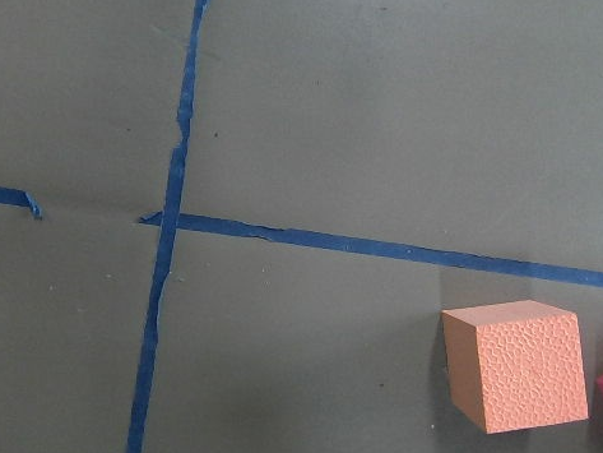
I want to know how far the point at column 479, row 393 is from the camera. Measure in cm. About 32.7 cm
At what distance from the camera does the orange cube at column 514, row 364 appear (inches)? About 12.8 in
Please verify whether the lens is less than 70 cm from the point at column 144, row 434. Yep
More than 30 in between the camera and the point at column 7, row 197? Nope
